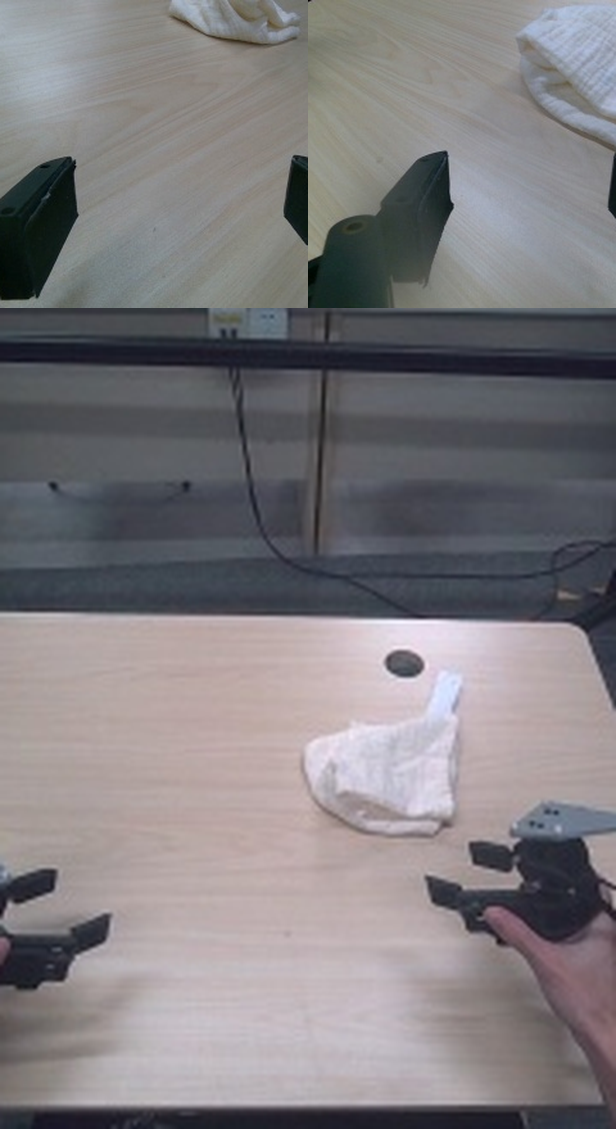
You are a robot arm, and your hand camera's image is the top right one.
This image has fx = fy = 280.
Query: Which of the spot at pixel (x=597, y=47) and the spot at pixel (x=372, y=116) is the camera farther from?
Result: the spot at pixel (x=372, y=116)
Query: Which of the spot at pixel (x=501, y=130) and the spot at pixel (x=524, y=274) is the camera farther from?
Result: the spot at pixel (x=501, y=130)
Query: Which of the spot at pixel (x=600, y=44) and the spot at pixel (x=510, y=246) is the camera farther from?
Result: the spot at pixel (x=600, y=44)
